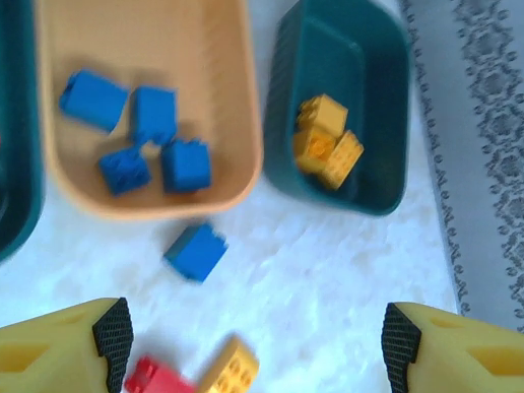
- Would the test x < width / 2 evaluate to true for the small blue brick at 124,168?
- Yes
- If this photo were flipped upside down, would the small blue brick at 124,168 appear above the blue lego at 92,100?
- Yes
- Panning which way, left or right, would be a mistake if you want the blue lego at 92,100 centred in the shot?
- Right
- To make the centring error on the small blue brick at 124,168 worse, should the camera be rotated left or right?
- Right
